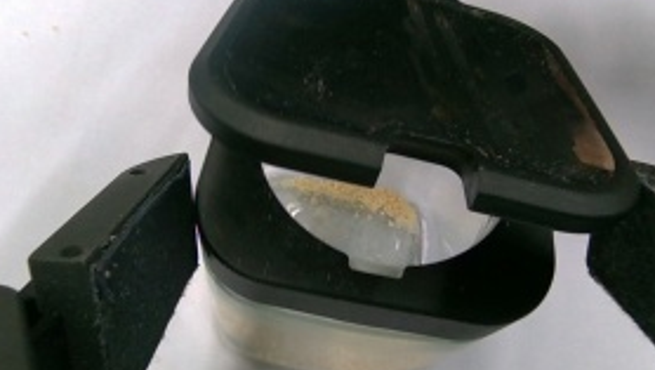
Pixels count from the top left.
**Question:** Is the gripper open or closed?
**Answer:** The gripper is open, with its jaws apart on either side of the container.

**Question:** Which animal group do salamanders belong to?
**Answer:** Salamanders are amphibians.

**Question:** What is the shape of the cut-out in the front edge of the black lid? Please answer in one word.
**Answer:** Rectangular

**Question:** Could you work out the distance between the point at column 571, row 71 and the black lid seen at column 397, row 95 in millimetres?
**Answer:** 40 millimeters

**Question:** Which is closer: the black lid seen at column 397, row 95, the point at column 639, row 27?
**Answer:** the black lid seen at column 397, row 95

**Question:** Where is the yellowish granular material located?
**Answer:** The yellowish granular material is inside the container.

